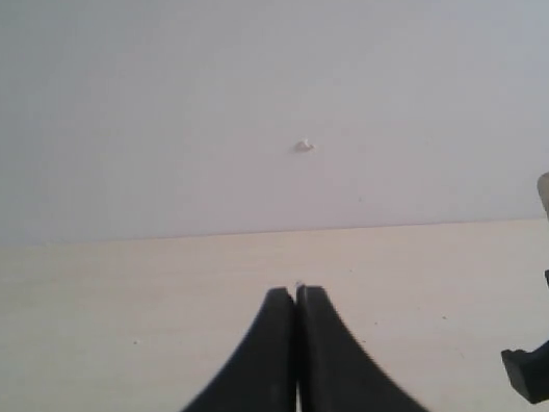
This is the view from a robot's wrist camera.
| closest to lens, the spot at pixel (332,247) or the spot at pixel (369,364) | spot at pixel (369,364) |
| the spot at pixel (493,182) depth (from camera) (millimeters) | 743 |
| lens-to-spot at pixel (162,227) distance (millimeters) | 695 |
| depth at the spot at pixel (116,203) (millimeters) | 670 |
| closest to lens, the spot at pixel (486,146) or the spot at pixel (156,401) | spot at pixel (156,401) |
